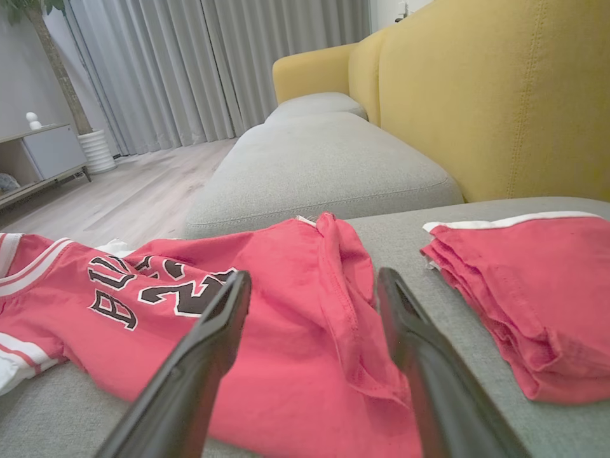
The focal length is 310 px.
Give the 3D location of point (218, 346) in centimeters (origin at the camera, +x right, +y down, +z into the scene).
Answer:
(-2.2, 3.0, 7.6)

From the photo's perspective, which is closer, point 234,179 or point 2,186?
point 234,179

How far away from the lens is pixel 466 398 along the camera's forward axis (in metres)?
0.059

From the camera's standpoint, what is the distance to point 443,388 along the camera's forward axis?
62 mm

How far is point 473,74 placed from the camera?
556 millimetres

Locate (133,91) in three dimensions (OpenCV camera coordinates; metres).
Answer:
(-1.818, -1.446, 3.415)

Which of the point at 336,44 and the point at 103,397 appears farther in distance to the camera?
the point at 336,44

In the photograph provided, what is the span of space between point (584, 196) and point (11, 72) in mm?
3582

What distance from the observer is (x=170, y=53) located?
10.731ft

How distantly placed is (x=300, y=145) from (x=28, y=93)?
2.976m

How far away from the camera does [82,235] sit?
1575mm

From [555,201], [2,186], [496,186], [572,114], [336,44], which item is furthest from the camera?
[336,44]

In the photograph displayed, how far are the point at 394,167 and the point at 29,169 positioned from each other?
8.758ft

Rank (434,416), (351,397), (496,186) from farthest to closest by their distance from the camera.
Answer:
(496,186), (351,397), (434,416)

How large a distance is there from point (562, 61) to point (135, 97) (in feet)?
12.770

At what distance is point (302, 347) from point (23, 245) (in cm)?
32.1

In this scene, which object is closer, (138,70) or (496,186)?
(496,186)

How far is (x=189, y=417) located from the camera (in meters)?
0.060

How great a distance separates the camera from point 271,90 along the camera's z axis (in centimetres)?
341.0

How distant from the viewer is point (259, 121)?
139.03 inches

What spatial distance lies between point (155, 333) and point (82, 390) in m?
0.056

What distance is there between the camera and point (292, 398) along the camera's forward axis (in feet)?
0.537

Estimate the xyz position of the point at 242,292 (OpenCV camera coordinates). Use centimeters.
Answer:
(-1.9, 2.0, 9.6)
